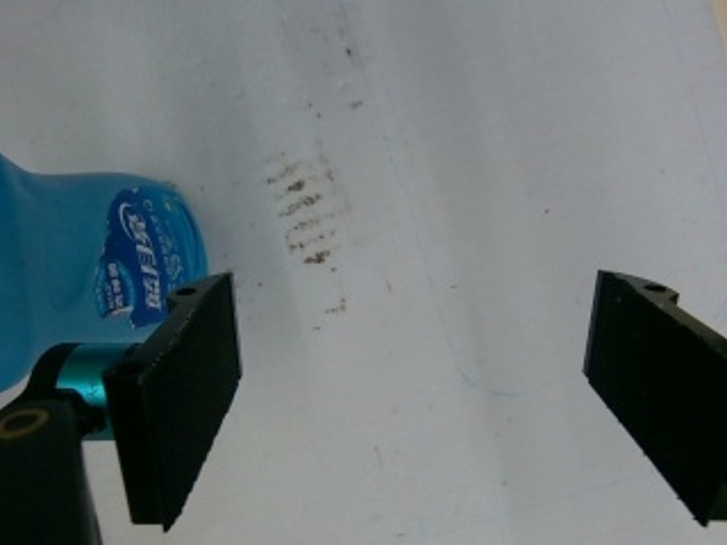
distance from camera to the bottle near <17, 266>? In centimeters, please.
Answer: 15.0 centimeters
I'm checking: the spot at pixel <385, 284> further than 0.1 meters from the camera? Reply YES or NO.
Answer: YES
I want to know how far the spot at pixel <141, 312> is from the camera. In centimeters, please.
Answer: 22.1 centimeters
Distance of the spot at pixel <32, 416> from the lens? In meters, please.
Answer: 0.062 meters
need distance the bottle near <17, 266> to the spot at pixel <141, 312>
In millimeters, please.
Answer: 74 millimeters
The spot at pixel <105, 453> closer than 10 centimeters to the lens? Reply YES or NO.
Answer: NO
